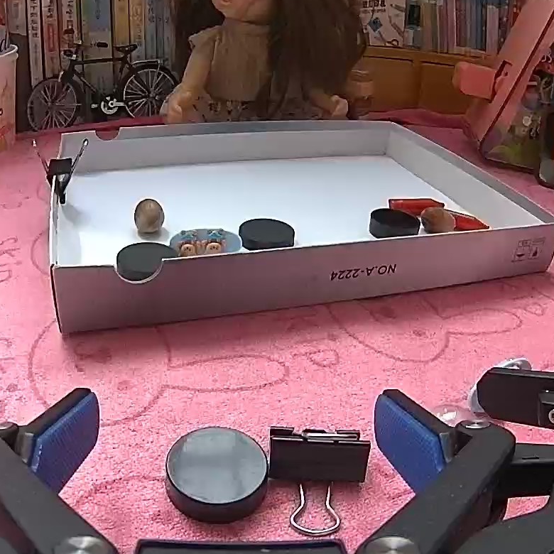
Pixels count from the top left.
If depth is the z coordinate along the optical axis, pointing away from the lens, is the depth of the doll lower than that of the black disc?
no
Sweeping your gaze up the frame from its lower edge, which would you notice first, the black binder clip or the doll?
the black binder clip
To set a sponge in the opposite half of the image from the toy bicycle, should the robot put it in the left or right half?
right
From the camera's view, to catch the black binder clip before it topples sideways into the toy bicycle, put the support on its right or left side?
left
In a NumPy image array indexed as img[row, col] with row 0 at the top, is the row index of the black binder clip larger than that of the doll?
yes
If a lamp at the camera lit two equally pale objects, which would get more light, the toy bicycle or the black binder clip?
the black binder clip
